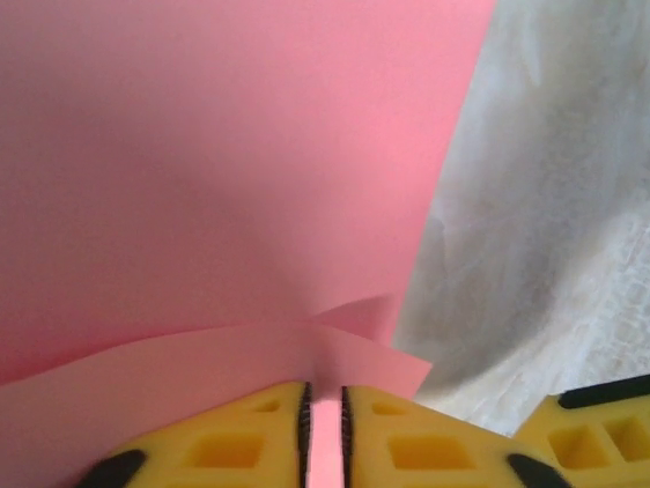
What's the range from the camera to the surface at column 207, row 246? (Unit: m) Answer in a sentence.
The surface at column 207, row 246 appears at a camera distance of 0.069 meters.
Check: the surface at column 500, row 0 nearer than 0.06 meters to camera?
No
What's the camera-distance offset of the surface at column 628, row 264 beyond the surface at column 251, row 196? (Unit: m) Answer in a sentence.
The camera's distance to the surface at column 628, row 264 is greater than its distance to the surface at column 251, row 196 by 0.173 meters.
